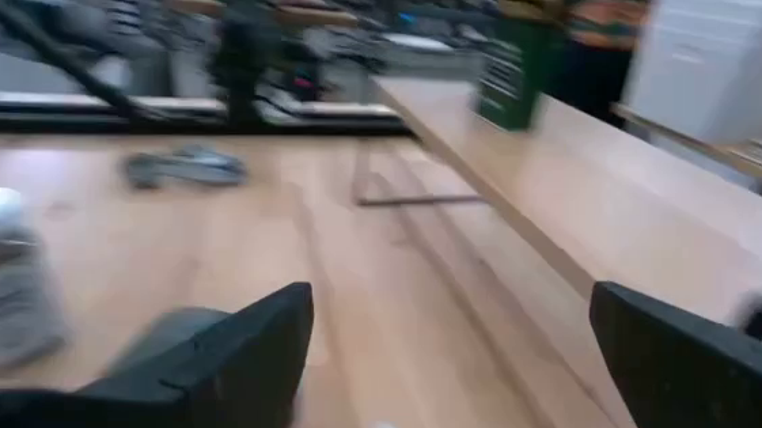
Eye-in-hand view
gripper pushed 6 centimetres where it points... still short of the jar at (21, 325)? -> Yep.
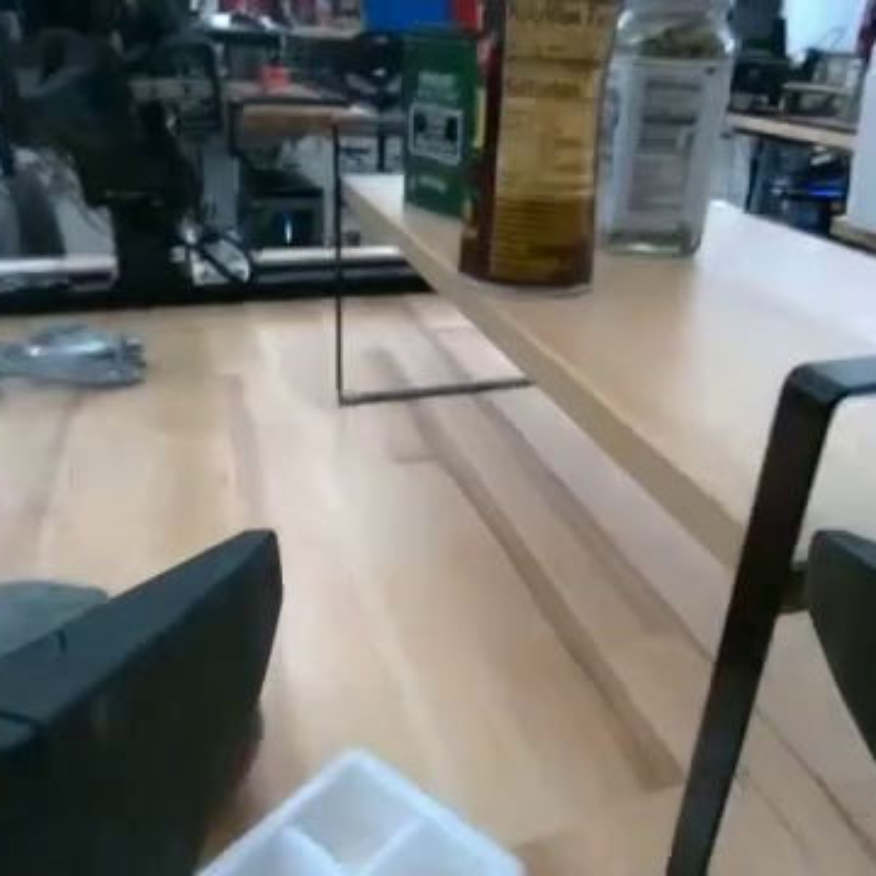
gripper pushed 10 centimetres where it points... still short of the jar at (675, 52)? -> Yep.
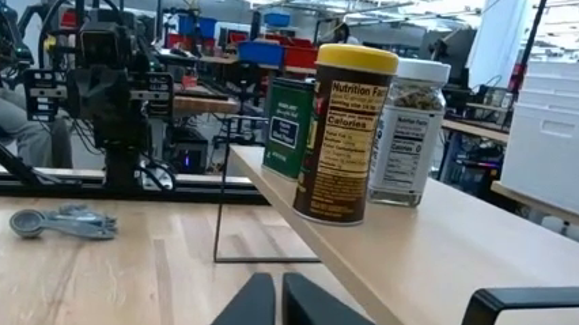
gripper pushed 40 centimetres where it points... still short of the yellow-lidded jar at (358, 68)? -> Nope.
